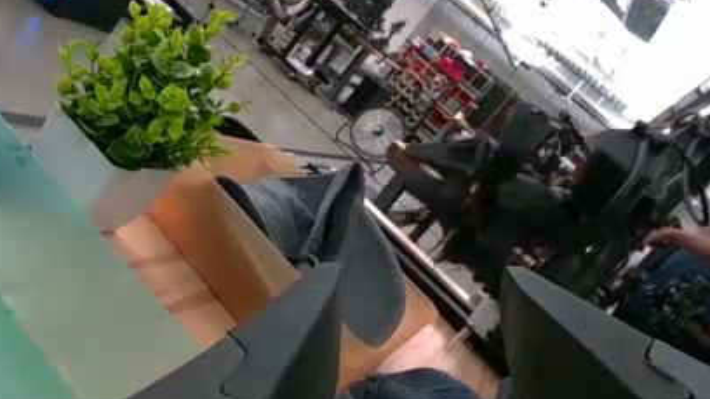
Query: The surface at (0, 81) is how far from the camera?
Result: 2.441 meters.
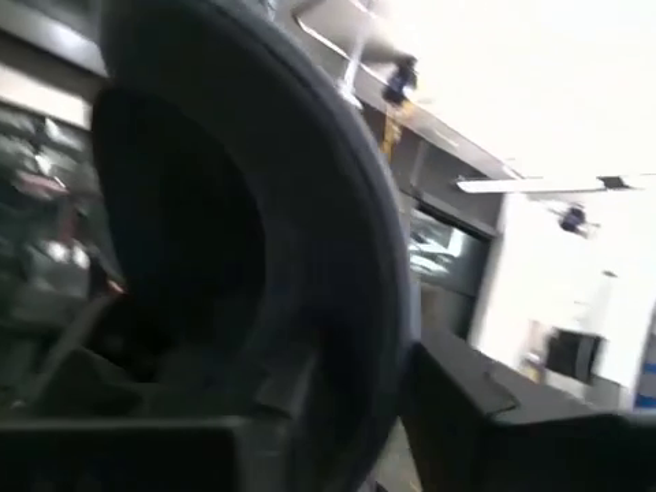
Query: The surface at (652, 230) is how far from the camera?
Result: 4.628 meters.
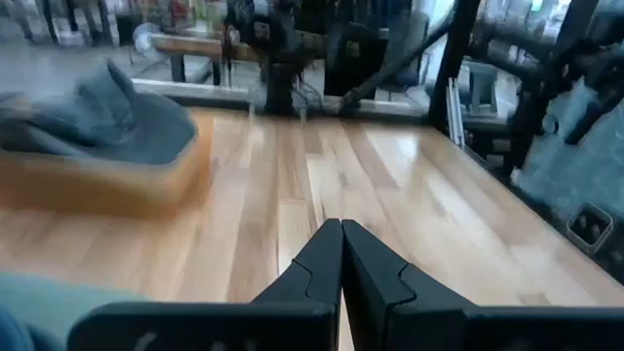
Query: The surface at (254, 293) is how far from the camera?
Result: 0.294 meters.
